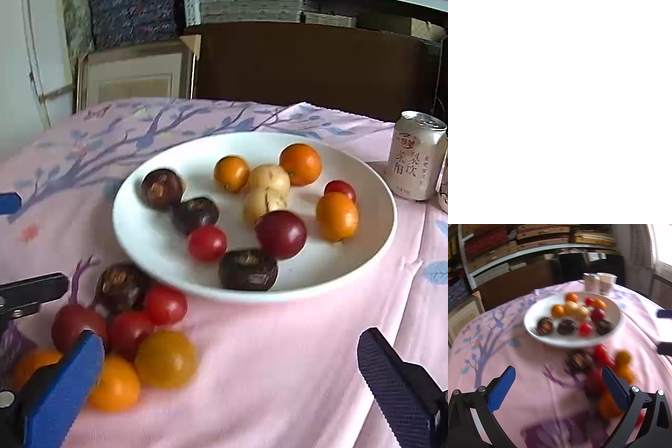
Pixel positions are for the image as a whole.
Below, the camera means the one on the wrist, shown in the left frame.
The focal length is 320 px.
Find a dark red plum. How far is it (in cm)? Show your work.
Pixel: (280, 234)
Endpoints: (264, 216), (299, 252)
Span in pixels = √((299 - 264)² + (252 - 216)²) = 50 px
True span ≈ 3.8 cm
Distance from the camera = focal length · true span / span in pixels = 320 · 3.8 / 50 = 24.3 cm
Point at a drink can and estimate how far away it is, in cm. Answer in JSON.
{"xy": [416, 162], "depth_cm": 28.8}
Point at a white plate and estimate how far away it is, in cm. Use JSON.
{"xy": [375, 247], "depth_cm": 22.5}
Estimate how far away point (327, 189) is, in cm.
28.7
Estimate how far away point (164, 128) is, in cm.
49.8
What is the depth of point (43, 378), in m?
0.08
